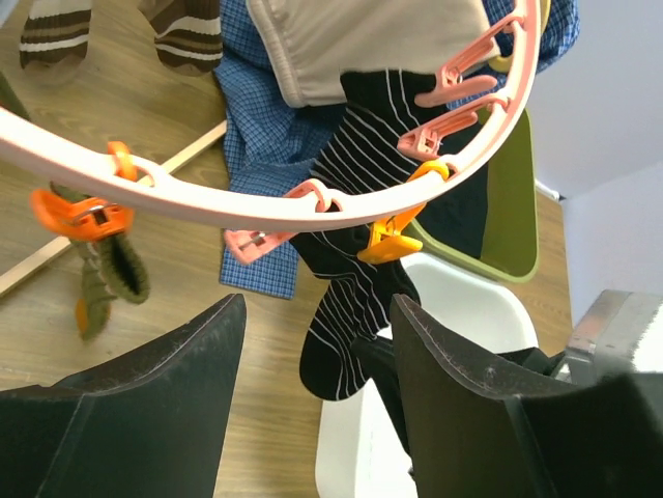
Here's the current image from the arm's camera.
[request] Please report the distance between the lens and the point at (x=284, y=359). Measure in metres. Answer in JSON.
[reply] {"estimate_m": 0.534}
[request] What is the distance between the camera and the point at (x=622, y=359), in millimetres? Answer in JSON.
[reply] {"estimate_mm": 130}
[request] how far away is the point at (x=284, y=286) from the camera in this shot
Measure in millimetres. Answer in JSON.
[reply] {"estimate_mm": 554}
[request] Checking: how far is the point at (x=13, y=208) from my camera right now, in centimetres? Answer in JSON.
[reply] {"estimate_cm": 42.5}
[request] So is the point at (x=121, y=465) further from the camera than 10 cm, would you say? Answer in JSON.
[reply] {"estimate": false}
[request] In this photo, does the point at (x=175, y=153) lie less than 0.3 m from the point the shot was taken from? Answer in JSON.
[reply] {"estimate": false}
